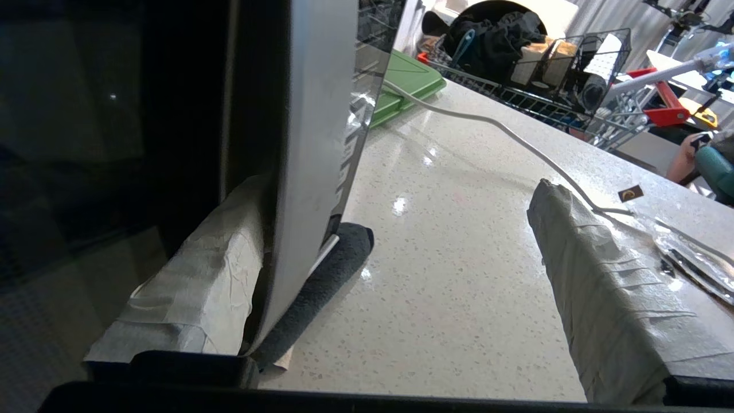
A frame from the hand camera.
### Distance from camera to the surface at (520, 30) minus distance to the surface at (520, 297): what is it, in inches? Return JSON.
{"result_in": 30.0}

### Distance from camera to the surface at (616, 49) minus distance to the green board seen at (406, 80): what is it, in inches? Return JSON.
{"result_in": 18.6}

### Distance from camera to the surface at (389, 108) minus distance to the surface at (355, 303): what is it, in inches? Return JSON.
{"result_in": 8.1}

### Distance from camera to the surface at (505, 146) minus distance to the surface at (442, 166): what is it, in inches? Return JSON.
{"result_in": 3.4}

